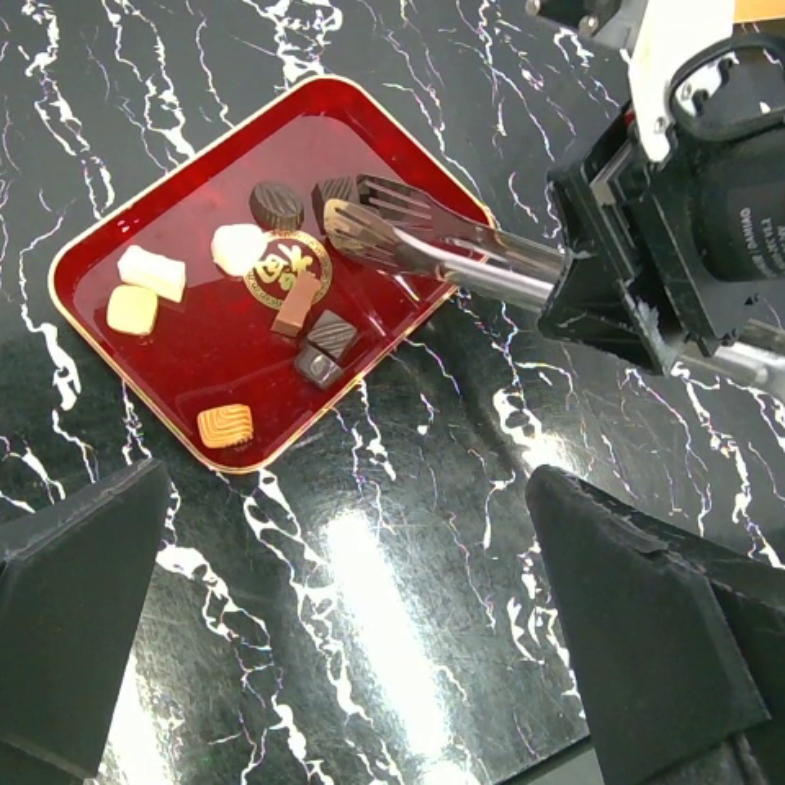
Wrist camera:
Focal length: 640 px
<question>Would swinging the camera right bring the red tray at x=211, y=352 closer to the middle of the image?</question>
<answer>no</answer>
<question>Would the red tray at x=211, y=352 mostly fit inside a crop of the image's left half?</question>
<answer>yes</answer>
